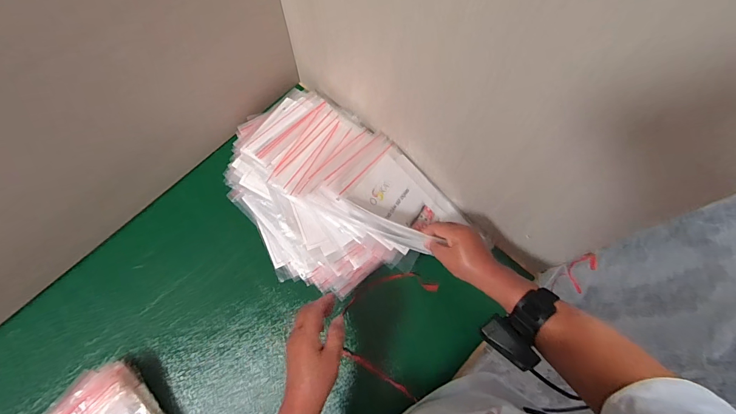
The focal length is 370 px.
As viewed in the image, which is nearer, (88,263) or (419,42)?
(419,42)

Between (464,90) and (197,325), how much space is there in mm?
552

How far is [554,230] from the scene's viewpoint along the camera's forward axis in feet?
1.71

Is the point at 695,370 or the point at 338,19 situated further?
the point at 695,370

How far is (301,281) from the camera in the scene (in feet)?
2.04

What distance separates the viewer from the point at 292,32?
25.47 inches

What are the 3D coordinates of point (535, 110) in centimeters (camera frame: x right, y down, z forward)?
(17.4, -10.1, 38.4)

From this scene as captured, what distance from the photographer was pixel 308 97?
69.6cm

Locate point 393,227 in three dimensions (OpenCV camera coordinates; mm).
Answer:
(38, 31, 555)

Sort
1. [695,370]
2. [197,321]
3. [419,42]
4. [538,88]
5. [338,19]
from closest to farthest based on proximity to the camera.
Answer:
[538,88] → [419,42] → [338,19] → [197,321] → [695,370]

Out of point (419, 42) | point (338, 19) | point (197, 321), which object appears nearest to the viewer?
point (419, 42)

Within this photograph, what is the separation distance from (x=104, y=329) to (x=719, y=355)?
5.923ft

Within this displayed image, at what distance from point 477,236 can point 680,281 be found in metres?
1.32

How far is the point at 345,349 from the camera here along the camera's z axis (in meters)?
0.59

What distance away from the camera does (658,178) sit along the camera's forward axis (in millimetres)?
342

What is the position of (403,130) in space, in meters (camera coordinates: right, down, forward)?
(0.058, -0.128, 0.608)

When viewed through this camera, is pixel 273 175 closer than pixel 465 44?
No

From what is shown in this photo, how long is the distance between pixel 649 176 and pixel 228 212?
1.983ft

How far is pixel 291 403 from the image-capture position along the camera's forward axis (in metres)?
0.39

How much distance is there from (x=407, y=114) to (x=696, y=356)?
145.5cm

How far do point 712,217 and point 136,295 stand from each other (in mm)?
1879

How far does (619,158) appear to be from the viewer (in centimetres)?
35.7

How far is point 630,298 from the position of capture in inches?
54.21
